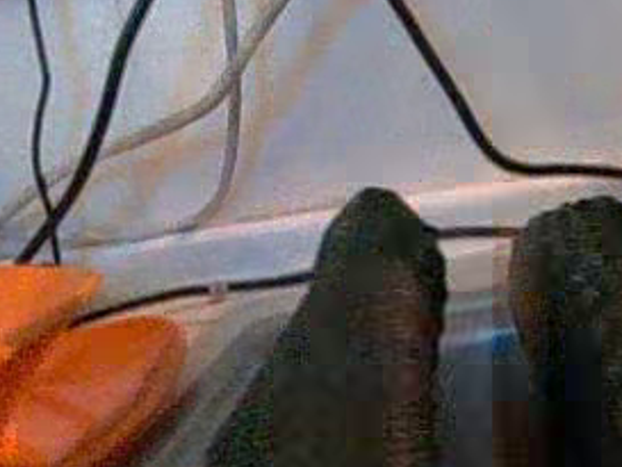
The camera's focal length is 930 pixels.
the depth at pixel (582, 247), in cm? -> Its depth is about 8.5 cm.
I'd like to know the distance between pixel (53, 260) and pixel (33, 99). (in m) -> Approximately 0.093 m.
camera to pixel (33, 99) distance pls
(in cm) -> Somewhere near 53.7 cm.
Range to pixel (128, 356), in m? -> That's 0.391 m.
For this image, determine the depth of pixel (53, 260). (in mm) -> Approximately 542 mm.
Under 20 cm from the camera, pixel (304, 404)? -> Yep
